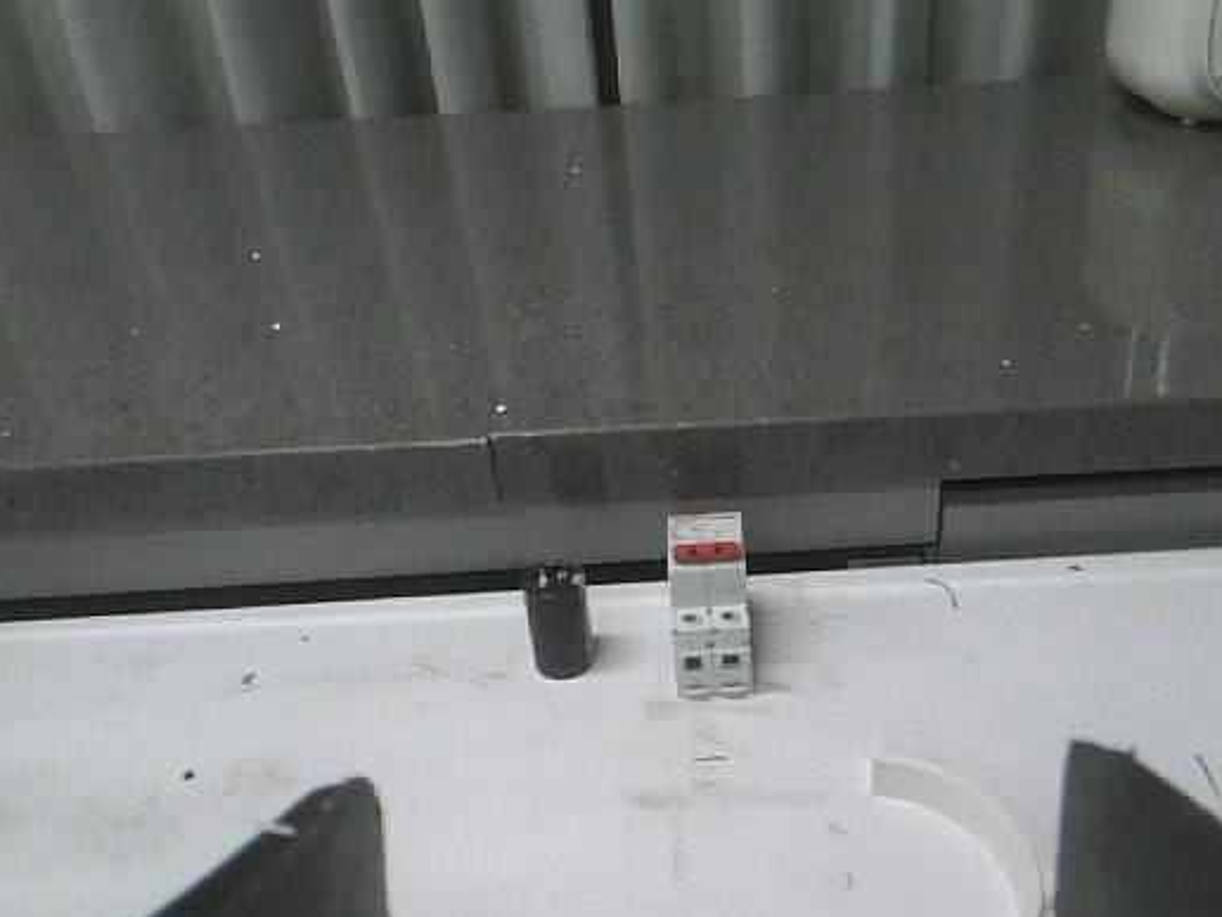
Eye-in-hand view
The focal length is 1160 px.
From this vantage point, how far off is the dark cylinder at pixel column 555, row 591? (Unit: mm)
around 537 millimeters
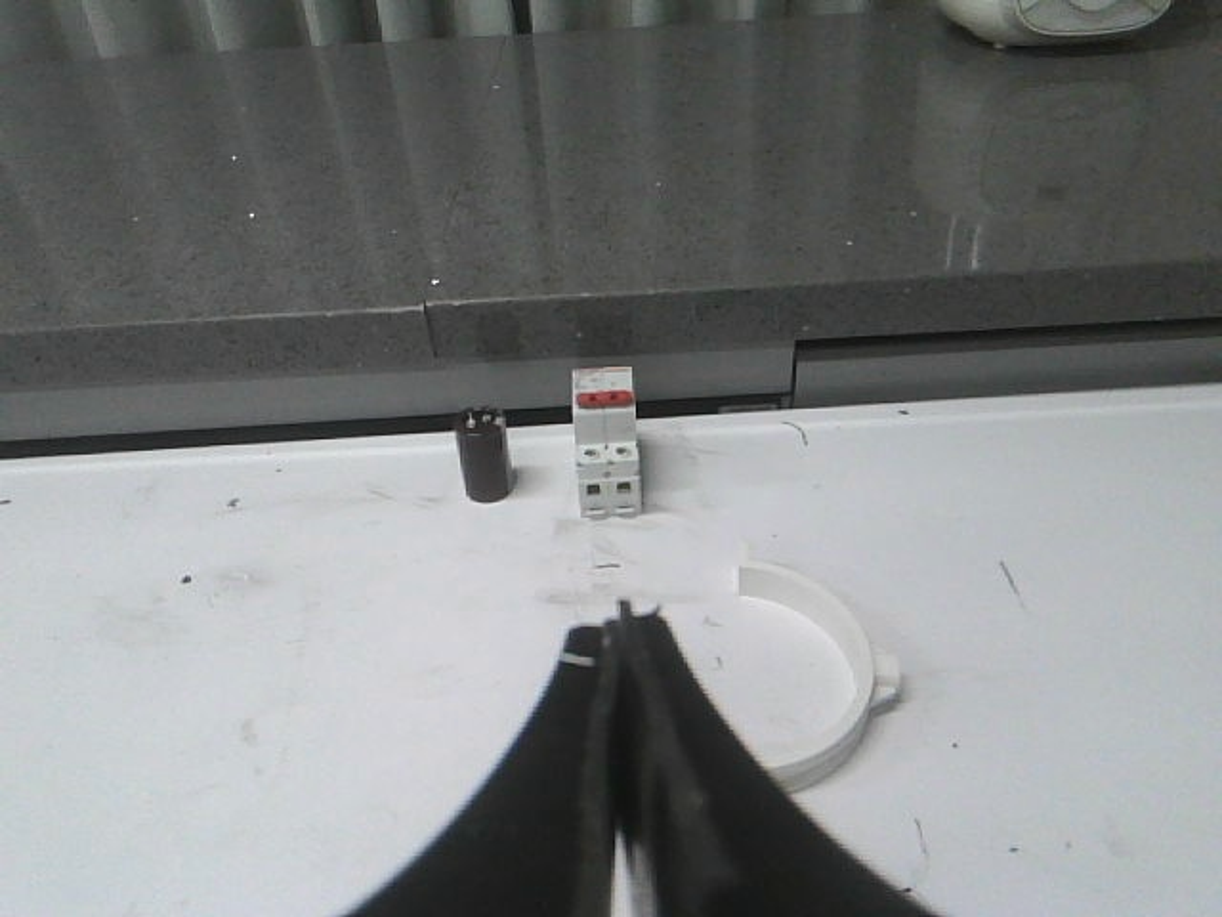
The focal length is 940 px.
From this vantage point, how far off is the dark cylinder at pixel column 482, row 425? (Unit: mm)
around 535 millimeters
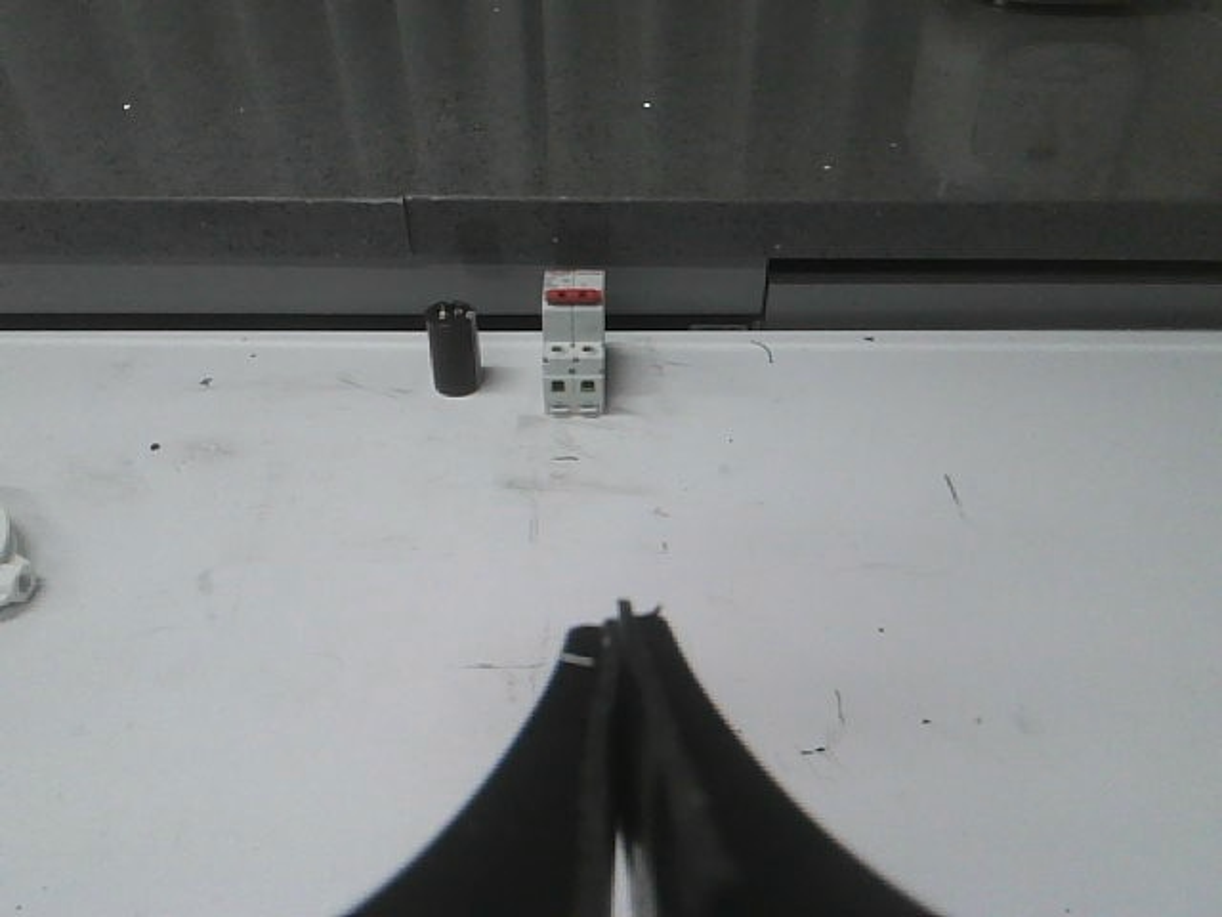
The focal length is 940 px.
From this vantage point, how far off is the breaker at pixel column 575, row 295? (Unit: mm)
around 525 millimeters
